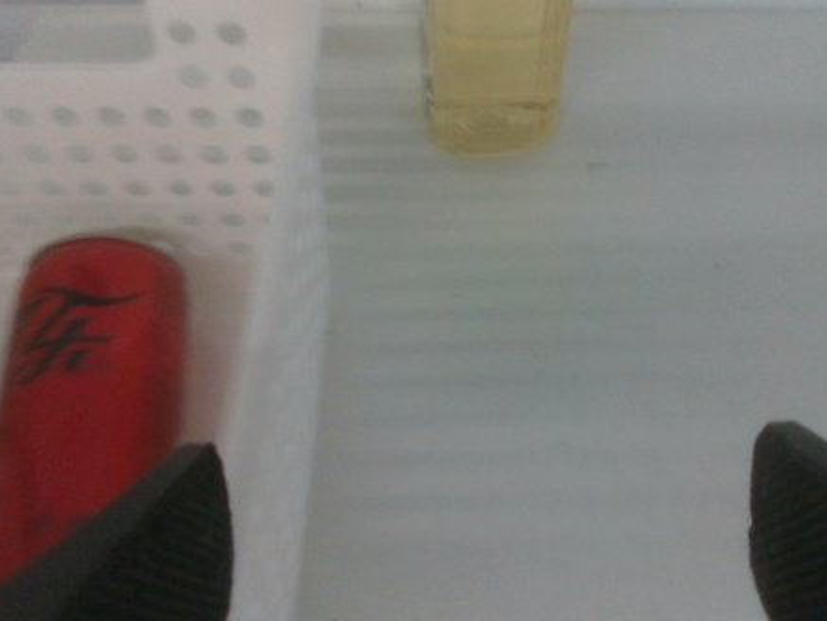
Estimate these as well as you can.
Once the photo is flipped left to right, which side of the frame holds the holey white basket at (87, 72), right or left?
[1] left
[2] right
[2]
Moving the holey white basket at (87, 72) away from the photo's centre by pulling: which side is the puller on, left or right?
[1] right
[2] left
[2]
